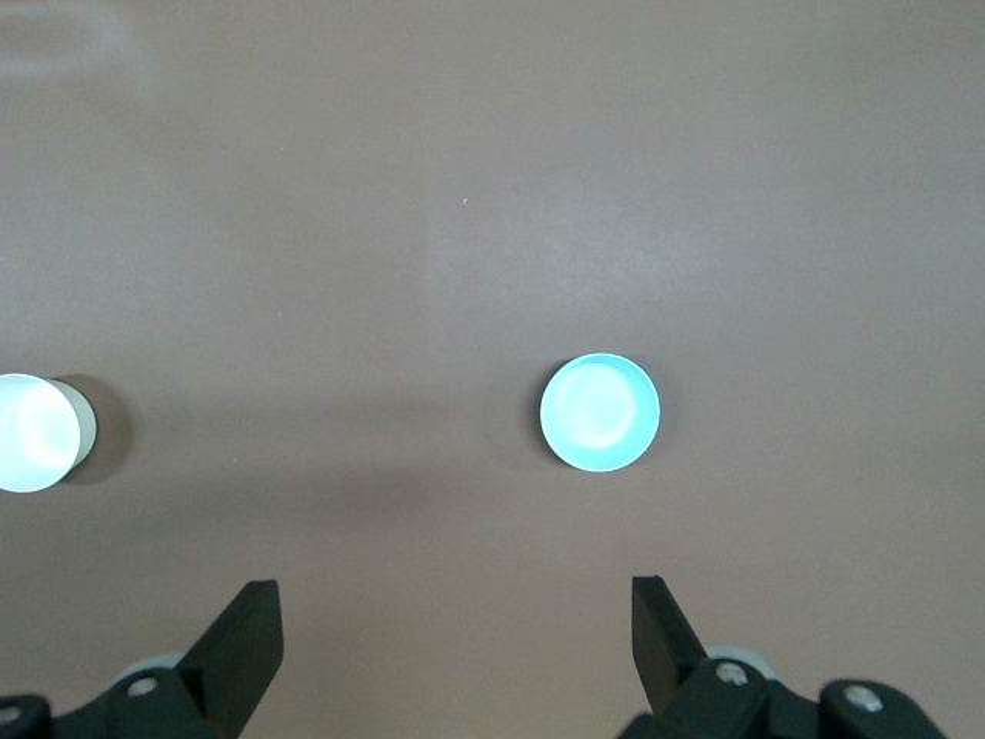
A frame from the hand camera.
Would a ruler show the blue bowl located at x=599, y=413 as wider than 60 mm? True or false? True.
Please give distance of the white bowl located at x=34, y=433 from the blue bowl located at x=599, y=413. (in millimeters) Somewhere around 583 mm.
